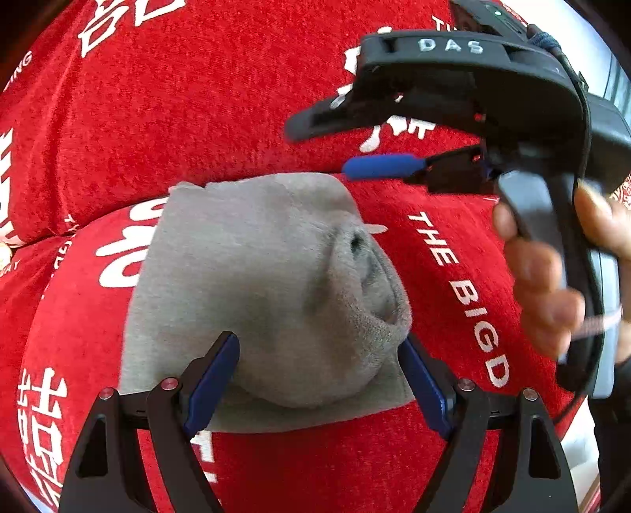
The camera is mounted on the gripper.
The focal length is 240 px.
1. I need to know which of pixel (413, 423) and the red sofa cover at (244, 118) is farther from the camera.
red sofa cover at (244, 118)
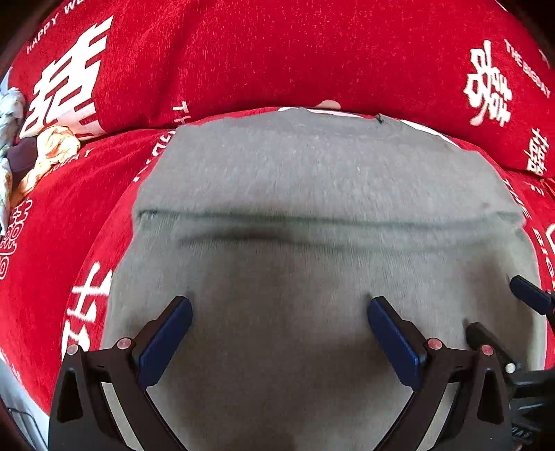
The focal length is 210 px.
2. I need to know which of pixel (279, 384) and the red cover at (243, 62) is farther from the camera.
red cover at (243, 62)
